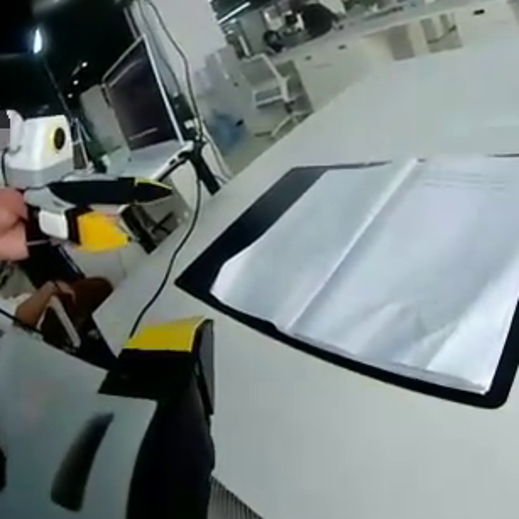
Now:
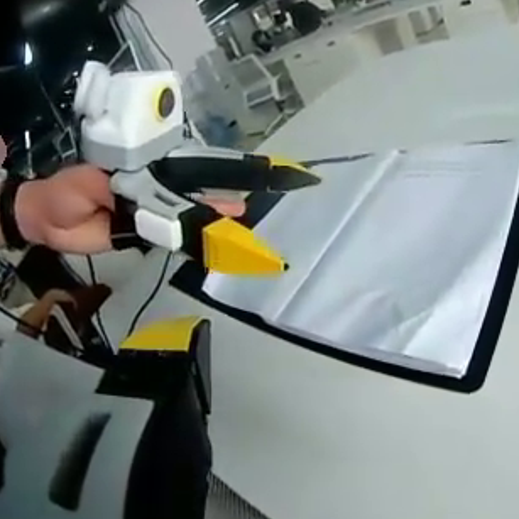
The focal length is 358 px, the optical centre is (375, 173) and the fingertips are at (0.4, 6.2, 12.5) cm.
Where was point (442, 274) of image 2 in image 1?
[466, 288]
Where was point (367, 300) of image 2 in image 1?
[388, 312]
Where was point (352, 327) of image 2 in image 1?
[373, 339]
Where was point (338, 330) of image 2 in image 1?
[359, 342]
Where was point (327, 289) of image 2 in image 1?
[344, 299]
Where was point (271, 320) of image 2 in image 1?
[285, 329]
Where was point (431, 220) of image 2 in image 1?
[453, 232]
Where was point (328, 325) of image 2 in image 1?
[347, 336]
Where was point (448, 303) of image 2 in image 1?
[473, 318]
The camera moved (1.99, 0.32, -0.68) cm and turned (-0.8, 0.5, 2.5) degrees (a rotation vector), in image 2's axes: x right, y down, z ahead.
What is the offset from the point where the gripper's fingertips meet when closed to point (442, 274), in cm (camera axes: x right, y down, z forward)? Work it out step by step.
Match in image 1: (466, 288)
Lens distortion: too large to triangulate
Estimated depth ≈ 28.6 cm
Right of the camera ≈ 5.6 cm
Down from the camera ≈ 8.4 cm
Offset = (right, down, depth) - fingertips = (5.6, 8.4, 28.6) - (0.4, 6.2, 12.5) = (5.2, 2.2, 16.1) cm
Is that point where the fingertips would close? no
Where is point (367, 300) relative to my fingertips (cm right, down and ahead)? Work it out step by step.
Match in image 1: (388, 312)
Lens distortion: small
Without the rotation = (388, 312) rotated by (0.8, -0.5, -2.5) degrees = (391, 306)
Parallax in x = 391 - 367 = 24 px
Pixels from centre = 391 - 375 = 16 px
Depth = (focal length × move right - pixels from centre × move ahead) / parallax = (358 × 1.99 - 16 × (-0.68)) / 24 = (712.42 - (-10.88)) / 24 = 723.3 / 24 = 30.1 cm
Right of the camera ≈ -0.7 cm
Down from the camera ≈ 11.1 cm
Offset = (right, down, depth) - fingertips = (-0.7, 11.1, 30.1) - (0.4, 6.2, 12.5) = (-1.1, 4.9, 17.6) cm
Is that point where the fingertips would close? no
